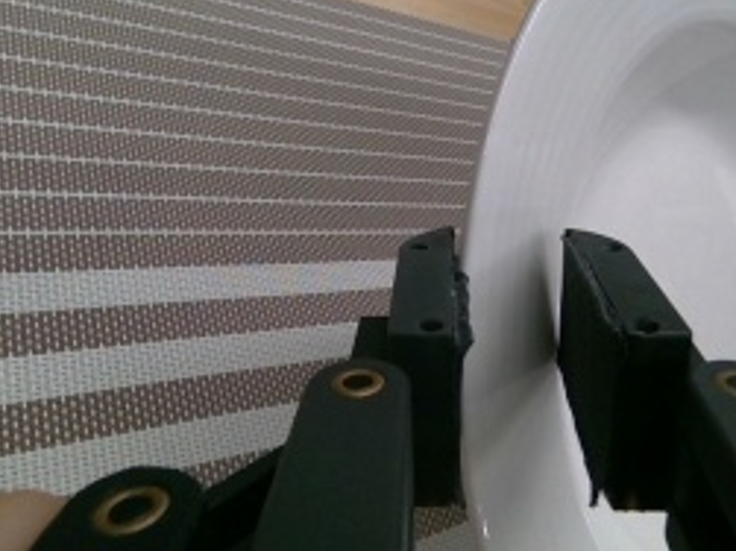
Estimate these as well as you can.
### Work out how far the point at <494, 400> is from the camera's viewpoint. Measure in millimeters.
around 93 mm

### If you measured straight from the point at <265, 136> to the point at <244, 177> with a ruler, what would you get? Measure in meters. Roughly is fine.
around 0.02 m

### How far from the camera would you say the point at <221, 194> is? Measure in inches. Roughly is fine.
around 8 in

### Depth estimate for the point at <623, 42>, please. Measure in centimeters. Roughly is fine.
around 12 cm

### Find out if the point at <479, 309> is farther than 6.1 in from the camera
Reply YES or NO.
NO

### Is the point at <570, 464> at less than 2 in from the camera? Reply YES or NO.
NO

